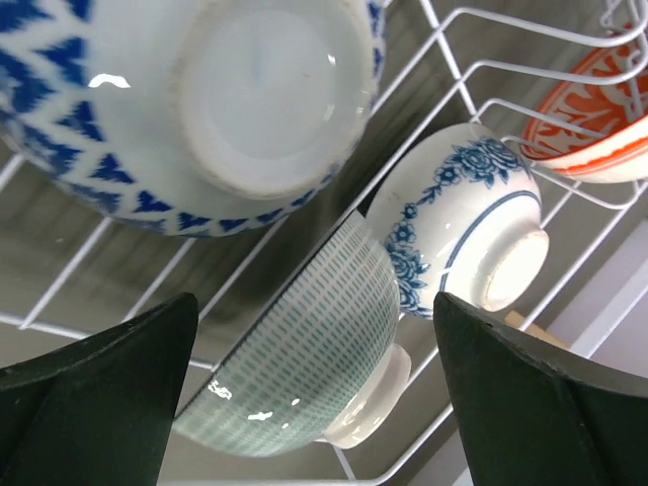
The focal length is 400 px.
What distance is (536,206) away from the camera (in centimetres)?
20.1

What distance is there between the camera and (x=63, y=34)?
72mm

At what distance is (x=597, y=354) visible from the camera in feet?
1.693

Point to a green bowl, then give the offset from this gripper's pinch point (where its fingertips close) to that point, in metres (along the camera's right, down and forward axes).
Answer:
[304, 354], offset (-0.003, 0.017, -0.012)

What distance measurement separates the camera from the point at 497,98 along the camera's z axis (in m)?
0.239

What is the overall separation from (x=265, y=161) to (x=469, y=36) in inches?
6.80

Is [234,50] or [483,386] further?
[483,386]

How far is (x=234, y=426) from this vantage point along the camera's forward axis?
0.435ft

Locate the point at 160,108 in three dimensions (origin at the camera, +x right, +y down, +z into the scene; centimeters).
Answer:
(-3.4, -2.9, 8.2)

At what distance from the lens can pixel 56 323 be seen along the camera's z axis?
167mm

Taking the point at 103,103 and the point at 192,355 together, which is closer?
the point at 103,103

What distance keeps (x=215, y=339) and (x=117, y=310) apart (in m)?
0.057

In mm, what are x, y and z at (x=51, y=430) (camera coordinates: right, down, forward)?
(-47, 32, 68)

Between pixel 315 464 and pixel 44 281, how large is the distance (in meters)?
0.297

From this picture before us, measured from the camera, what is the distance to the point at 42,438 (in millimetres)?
66

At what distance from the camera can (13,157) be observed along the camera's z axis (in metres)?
0.130

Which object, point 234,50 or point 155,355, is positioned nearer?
point 234,50

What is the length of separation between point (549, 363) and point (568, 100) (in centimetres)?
20.5
